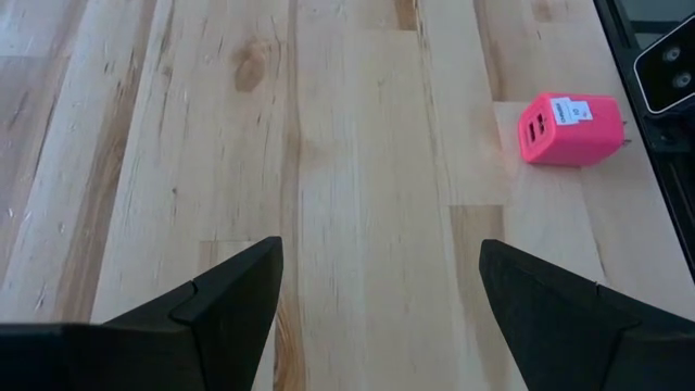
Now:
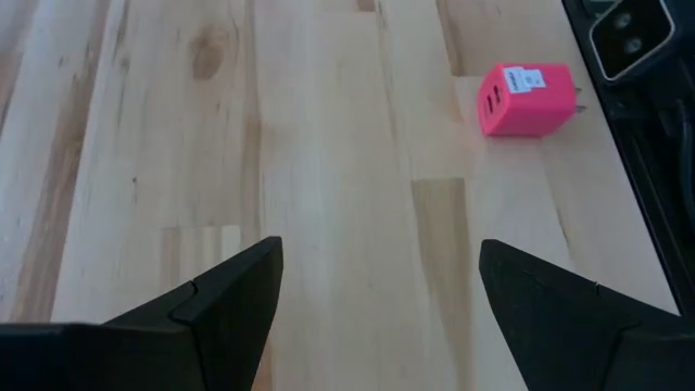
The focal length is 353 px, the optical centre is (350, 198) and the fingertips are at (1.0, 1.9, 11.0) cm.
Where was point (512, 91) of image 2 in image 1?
[558, 122]
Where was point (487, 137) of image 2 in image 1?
[528, 165]
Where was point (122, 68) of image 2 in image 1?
[164, 77]
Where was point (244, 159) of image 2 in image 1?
[284, 174]
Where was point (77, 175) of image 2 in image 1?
[118, 182]
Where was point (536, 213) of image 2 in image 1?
[576, 244]
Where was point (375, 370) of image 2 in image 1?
out of view
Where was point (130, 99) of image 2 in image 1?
[172, 108]
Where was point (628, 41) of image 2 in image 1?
[676, 75]
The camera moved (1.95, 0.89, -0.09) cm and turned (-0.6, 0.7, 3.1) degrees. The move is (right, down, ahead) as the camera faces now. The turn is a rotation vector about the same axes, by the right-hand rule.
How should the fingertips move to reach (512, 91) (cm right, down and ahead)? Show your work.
Same point in image 1: (558, 122)
Lens distortion: small
Corrected for the turn = (558, 122) rotated by (0.6, -0.7, -3.1) degrees = (548, 108)
Parallax in x = 548 - 512 = 36 px
Pixels from centre = 548 - 350 = 198 px
Depth = (focal length * move right - pixels from centre * move ahead) / parallax = (353 * 1.95 - 198 * (-0.09)) / 36 = (688.35 - (-17.82)) / 36 = 706.17 / 36 = 19.6 cm
Right of the camera = (x - centre x) * depth / focal length = (512 - 350) * 19.6 / 353 = 9.0 cm
Down from the camera = (y - centre y) * depth / focal length = (91 - 198) * 19.6 / 353 = -5.9 cm
From the fingertips = (right, down, depth) - fingertips = (9.0, -5.9, 19.6) - (1.0, 1.9, 11.0) = (8.0, -7.8, 8.6) cm
Is that point where the fingertips would close? no
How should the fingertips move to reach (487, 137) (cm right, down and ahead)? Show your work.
Same point in image 1: (528, 165)
Lens distortion: small
Corrected for the turn = (528, 165) rotated by (0.6, -0.7, -3.1) degrees = (521, 152)
Parallax in x = 521 - 487 = 34 px
Pixels from centre = 521 - 350 = 171 px
Depth = (focal length * move right - pixels from centre * move ahead) / parallax = (353 * 1.95 - 171 * (-0.09)) / 34 = (688.35 - (-15.39)) / 34 = 703.74 / 34 = 20.7 cm
Right of the camera = (x - centre x) * depth / focal length = (487 - 350) * 20.7 / 353 = 8.0 cm
Down from the camera = (y - centre y) * depth / focal length = (137 - 198) * 20.7 / 353 = -3.6 cm
From the fingertips = (right, down, depth) - fingertips = (8.0, -3.6, 20.7) - (1.0, 1.9, 11.0) = (7.0, -5.5, 9.7) cm
Is that point where the fingertips would close? no
